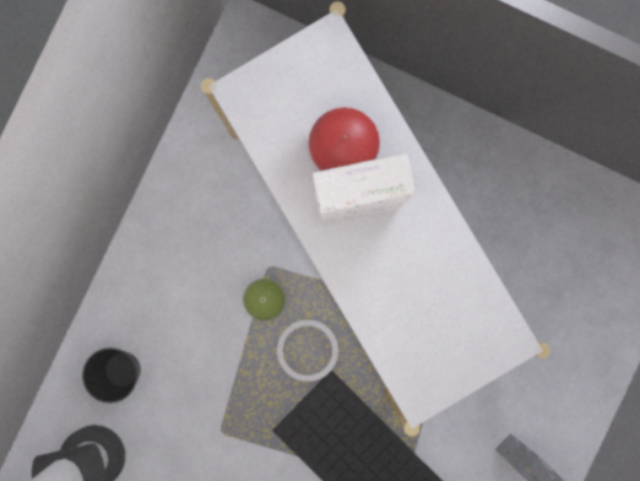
Prompt: between pixel 357,442 and pixel 60,479 which is further from camera
Response: Pixel 357,442

Prompt: between pixel 153,269 and the box near 530,465 which is further from camera
Response: Pixel 153,269

Prompt: between pixel 357,265 and the keyboard near 379,474 which is further from camera
Response: The keyboard near 379,474

Prompt: How far away from the viewer does pixel 308,455 sit in m?
Response: Approx. 1.32 metres

Prompt: Quick check: how far is the keyboard near 379,474 from pixel 357,265 in m?
Response: Approx. 0.45 metres

Prompt: What is the Euclidean distance between pixel 60,479 and the box near 530,465 in m?
Response: Approx. 0.62 metres

Prompt: If you measured straight from pixel 153,269 to pixel 346,475 with a ruler, what would you get in m?
Response: Approx. 0.44 metres

